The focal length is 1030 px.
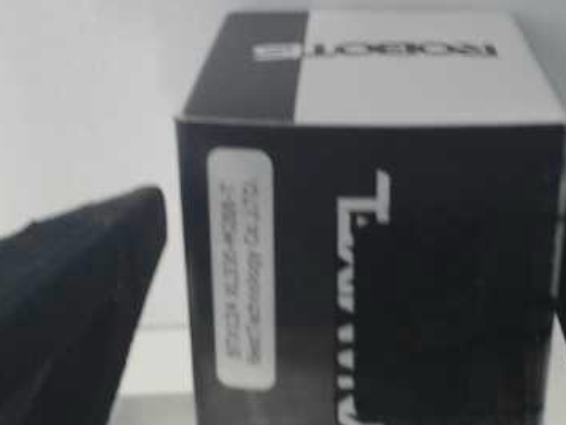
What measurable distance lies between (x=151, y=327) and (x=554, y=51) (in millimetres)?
91

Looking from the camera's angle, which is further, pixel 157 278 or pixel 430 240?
pixel 157 278

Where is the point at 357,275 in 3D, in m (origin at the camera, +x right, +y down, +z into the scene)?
(0.010, 0.008, 0.132)

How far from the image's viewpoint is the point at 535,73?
13.8 cm

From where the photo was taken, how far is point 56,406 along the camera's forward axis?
0.414 feet

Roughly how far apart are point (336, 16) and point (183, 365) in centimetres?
7.7

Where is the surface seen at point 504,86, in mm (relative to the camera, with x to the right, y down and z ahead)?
(29, -17, 134)

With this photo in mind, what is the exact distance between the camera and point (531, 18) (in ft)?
0.555

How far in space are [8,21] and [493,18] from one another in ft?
0.264

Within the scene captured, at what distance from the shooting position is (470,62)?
0.143 m

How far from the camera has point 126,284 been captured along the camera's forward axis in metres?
0.143

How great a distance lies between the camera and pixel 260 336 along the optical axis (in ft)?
0.452

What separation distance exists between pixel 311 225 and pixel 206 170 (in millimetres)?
15

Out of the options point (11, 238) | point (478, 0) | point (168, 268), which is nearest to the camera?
point (11, 238)

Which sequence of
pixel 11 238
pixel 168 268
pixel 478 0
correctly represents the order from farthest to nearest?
pixel 168 268 > pixel 478 0 > pixel 11 238

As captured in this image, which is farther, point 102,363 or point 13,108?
point 13,108

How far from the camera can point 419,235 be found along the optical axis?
0.425 feet

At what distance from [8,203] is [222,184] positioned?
7.4 cm

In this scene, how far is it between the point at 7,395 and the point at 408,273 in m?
0.052

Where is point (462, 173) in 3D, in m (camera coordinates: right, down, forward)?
(0.022, -0.005, 0.126)

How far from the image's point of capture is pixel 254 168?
4.99 inches

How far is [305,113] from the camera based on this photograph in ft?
0.415

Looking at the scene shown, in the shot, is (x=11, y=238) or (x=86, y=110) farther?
(x=86, y=110)
